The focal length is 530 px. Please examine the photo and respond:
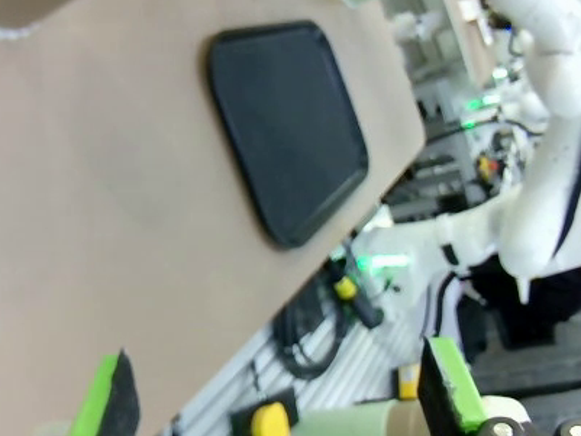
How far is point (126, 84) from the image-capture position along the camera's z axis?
47.8 cm

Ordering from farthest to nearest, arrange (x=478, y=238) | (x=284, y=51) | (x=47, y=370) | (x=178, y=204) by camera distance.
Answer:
(x=478, y=238)
(x=284, y=51)
(x=178, y=204)
(x=47, y=370)

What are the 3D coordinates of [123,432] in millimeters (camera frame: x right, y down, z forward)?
(-40, 54, 120)

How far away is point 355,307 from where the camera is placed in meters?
1.00

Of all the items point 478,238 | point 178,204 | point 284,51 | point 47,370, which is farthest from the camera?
point 478,238

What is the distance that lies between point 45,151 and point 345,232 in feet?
1.54

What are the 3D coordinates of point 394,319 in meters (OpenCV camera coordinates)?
(0.245, 0.236, 1.200)

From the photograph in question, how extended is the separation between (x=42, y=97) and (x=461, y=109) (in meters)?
2.51

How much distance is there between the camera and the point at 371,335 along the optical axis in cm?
113.6

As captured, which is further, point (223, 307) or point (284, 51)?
point (284, 51)

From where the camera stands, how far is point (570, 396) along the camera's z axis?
3.02 meters

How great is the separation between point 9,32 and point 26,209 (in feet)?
0.48

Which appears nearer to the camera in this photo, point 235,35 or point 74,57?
point 74,57

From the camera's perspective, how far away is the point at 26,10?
31.7 centimetres

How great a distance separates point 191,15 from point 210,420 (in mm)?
530

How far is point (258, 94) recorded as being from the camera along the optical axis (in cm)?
62.4

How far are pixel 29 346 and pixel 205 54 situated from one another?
0.38 m

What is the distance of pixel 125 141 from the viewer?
1.496 ft

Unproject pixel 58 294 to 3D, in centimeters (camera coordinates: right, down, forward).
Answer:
(-18.1, 6.3, 38.5)

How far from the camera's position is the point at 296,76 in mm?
712

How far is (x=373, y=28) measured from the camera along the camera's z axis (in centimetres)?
104.6

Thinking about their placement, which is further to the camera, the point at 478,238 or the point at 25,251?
the point at 478,238

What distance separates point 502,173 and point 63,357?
3055 millimetres
